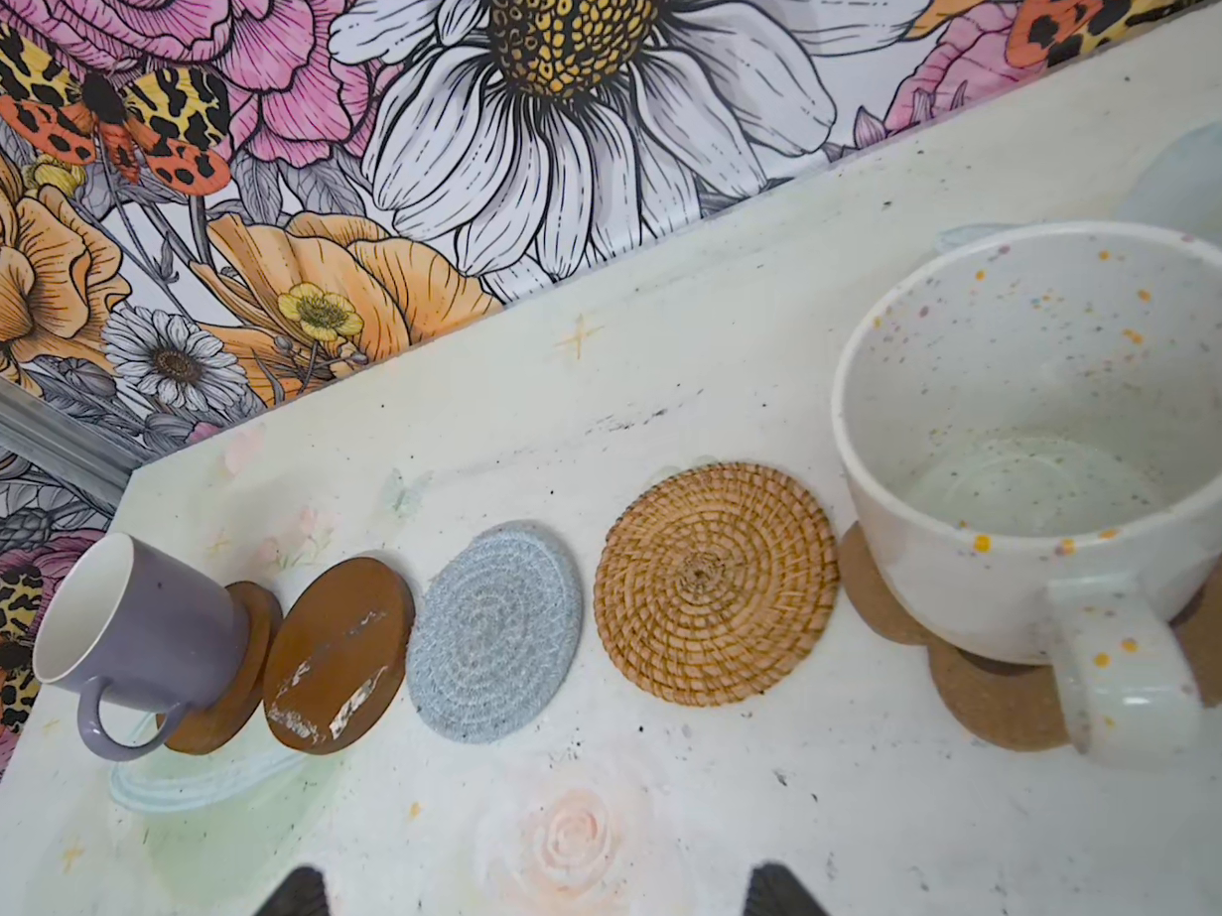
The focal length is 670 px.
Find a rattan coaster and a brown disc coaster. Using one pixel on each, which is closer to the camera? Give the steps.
Rattan coaster: pixel (716, 584), depth ≈ 28.6 cm
Brown disc coaster: pixel (339, 654), depth ≈ 38.2 cm
Depths: 28.6 < 38.2
Closer to the camera: rattan coaster
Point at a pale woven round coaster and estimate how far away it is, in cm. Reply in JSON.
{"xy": [497, 629], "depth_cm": 33.5}
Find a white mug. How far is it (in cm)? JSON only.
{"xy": [1066, 385], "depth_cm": 21.1}
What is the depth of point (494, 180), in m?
0.422
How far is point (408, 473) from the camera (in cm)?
44.4
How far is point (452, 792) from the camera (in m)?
0.315
